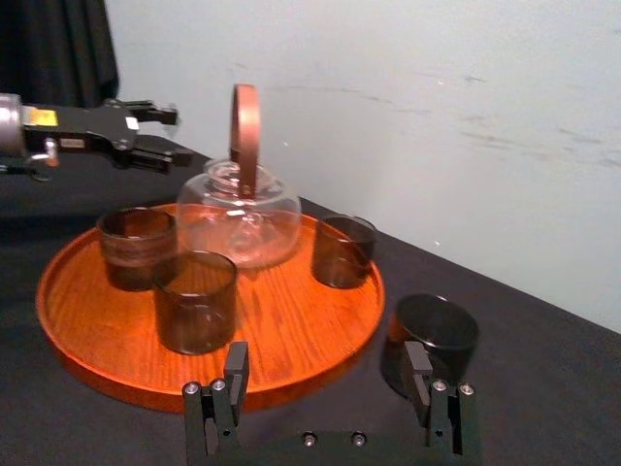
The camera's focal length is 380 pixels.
Out of the tray seen at (x=88, y=310) and the surface at (x=81, y=212), which one is the farther away? Reply in plain English.
=> The surface at (x=81, y=212) is more distant.
In this picture, how far from the camera is the surface at (x=593, y=52)? Reply in plain English.
=> Looks like 36.8 cm.
How much is the distance from the surface at (x=81, y=212) to the tray seen at (x=88, y=310)? Reply in plain English.
=> Around 23.0 cm.
Which has the larger distance to the camera, the surface at (x=174, y=49) or the surface at (x=517, y=204)? Reply in plain English.
=> The surface at (x=174, y=49), by depth.
What is the distance between the camera and the surface at (x=35, y=255)? Reply in plain English.
=> The surface at (x=35, y=255) sits about 40.7 cm away.
What's the z-distance of the surface at (x=425, y=216) from the camera? Reply in plain English.
=> 52.7 cm, roughly.
What's the camera's distance to the surface at (x=354, y=158)? Reply in plain English.
=> 57.6 cm or so.
